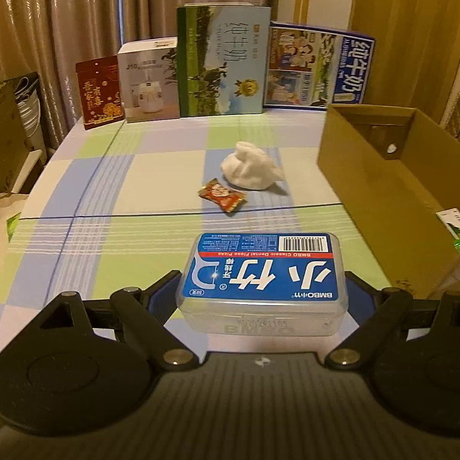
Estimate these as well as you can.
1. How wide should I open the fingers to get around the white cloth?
7.8 cm
